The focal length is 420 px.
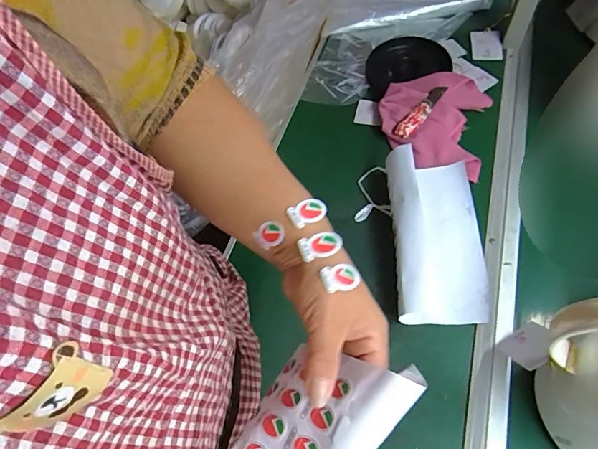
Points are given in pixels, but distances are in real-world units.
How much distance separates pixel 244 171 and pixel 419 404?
1.073ft

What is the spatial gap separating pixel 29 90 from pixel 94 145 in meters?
0.036

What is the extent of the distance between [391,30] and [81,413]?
0.811 m

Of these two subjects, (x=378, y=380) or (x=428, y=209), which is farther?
(x=428, y=209)

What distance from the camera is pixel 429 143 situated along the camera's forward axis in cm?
62.3

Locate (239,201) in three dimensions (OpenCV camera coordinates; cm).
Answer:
(-4.7, -1.8, 33.3)

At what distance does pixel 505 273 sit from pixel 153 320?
0.443 m

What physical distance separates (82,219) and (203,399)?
0.165m

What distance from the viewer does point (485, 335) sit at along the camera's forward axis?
0.491m

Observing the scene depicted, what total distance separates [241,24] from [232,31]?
0.020 m

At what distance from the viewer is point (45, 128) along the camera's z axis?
18.4 centimetres

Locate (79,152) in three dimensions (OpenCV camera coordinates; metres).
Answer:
(-0.105, -0.034, 0.199)

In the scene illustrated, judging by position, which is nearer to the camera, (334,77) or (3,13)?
(3,13)

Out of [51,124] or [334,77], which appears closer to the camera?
[51,124]

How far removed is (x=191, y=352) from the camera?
0.260m

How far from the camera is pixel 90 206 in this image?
0.206 m

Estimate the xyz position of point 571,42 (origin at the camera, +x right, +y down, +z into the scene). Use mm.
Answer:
(505, -337, 772)

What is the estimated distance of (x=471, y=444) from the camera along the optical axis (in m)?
0.439

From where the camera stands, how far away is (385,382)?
0.269 metres

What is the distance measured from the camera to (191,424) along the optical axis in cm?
28.5

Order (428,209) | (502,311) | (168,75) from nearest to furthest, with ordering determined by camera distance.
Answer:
(168,75), (502,311), (428,209)

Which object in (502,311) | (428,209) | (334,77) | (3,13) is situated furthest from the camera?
(334,77)

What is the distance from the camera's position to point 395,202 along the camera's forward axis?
542 millimetres
